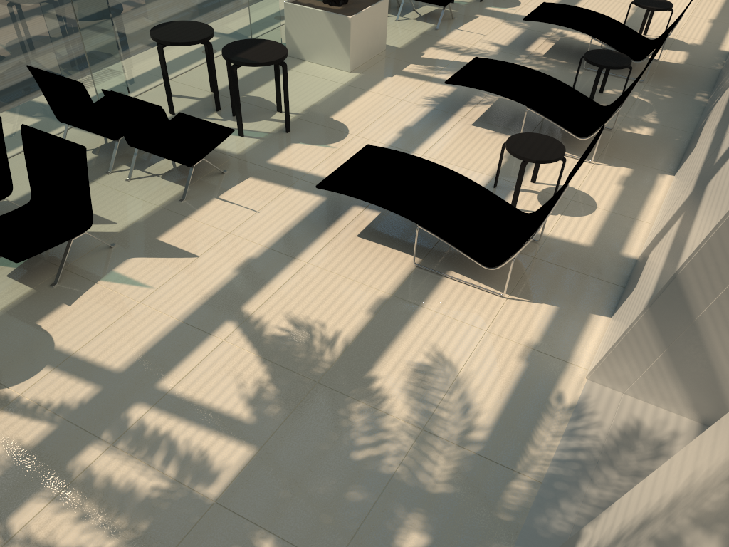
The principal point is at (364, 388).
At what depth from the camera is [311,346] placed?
4.60m

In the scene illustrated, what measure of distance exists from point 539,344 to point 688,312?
114 cm

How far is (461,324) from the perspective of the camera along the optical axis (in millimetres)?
4829

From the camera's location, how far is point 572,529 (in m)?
3.64

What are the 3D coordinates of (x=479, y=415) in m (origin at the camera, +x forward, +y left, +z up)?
(4.21, -0.78, -0.18)

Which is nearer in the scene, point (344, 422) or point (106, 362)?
point (344, 422)

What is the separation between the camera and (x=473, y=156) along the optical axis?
6687 millimetres

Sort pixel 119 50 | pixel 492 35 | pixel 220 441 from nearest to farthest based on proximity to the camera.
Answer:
pixel 220 441
pixel 119 50
pixel 492 35

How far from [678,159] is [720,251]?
4.09 metres

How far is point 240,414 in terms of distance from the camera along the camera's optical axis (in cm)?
413

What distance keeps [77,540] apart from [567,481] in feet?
9.55

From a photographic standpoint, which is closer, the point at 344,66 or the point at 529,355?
the point at 529,355

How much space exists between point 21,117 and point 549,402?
5.83 metres

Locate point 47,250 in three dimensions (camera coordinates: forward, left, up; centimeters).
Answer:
(476, 243, 106)

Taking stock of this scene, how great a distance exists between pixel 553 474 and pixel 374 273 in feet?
7.51

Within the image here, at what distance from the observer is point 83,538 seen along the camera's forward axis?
11.4 feet

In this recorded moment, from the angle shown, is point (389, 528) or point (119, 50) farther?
point (119, 50)

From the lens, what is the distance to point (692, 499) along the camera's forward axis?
5.57ft

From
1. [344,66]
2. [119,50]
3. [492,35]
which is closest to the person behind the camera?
[119,50]

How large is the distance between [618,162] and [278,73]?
3854mm

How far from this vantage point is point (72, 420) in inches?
159

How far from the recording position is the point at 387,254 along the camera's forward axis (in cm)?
541

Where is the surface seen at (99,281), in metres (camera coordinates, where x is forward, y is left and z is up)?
(5.01, 2.14, 0.87)
